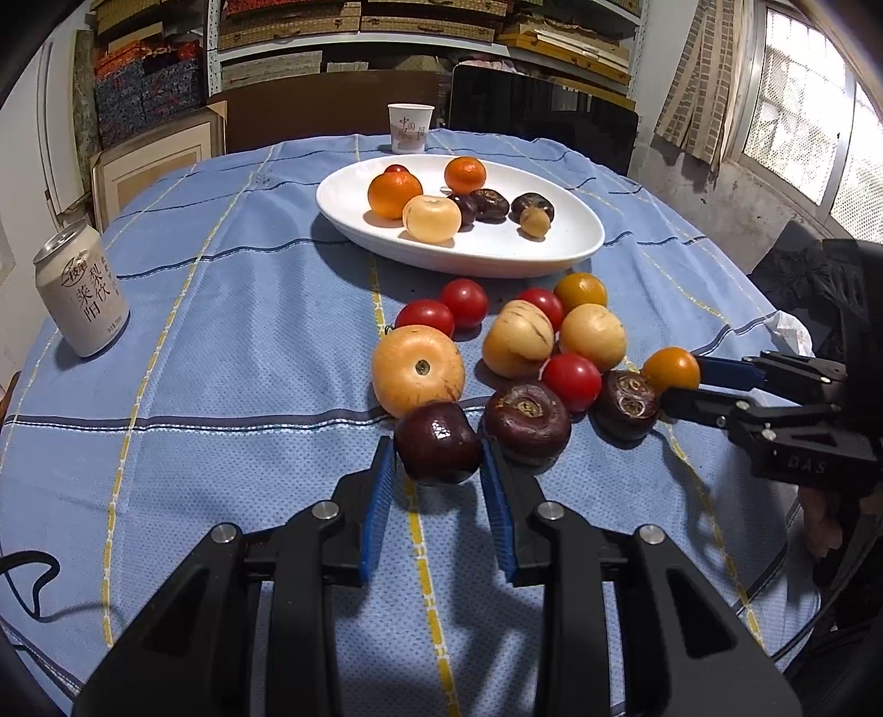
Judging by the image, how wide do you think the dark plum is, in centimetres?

~2.8 centimetres

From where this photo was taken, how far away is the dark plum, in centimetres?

~11.2 centimetres

